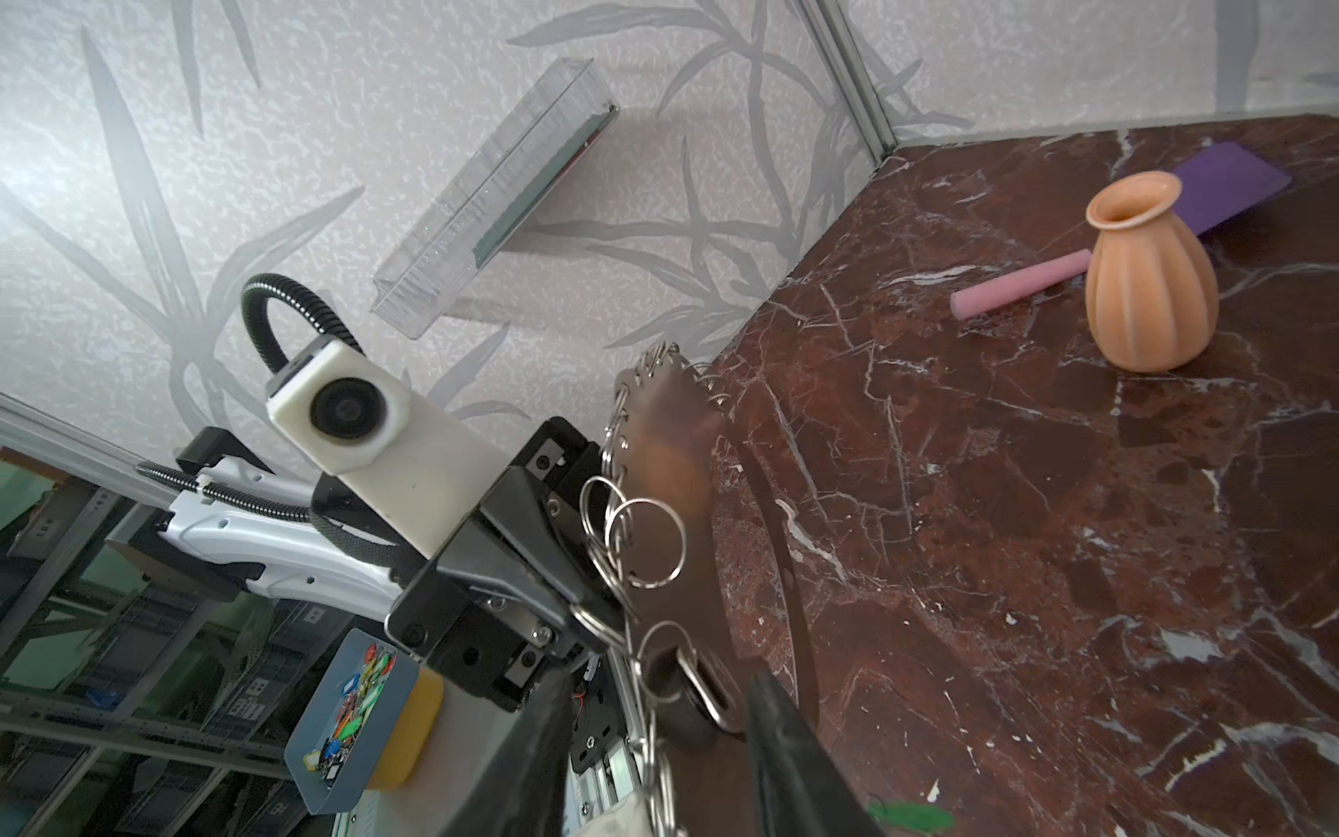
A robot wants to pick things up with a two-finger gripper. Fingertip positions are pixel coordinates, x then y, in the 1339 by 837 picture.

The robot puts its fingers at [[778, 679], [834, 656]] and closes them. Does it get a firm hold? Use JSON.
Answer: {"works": true}

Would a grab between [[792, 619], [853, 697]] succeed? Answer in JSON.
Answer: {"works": false, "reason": "slips"}

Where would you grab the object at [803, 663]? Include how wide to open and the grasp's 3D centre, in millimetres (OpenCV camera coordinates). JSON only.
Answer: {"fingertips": [[781, 631], [840, 711]], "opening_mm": 75, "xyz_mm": [125, 185, 377]}

